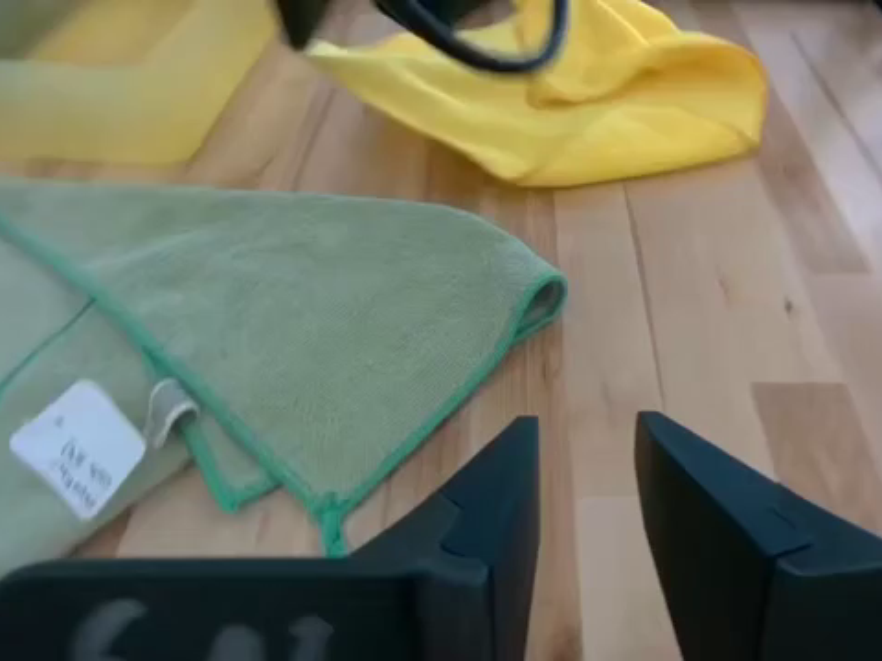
In a list sorted by decreasing x-coordinate, would an object exactly at the image centre come before or after the yellow towel at (644,107)?
(A) after
(B) before
(A)
If you stood in front of the camera, facing it, which way, left or right, would you turn your head to look straight at the yellow towel at (644,107)?
(A) right
(B) left
(B)
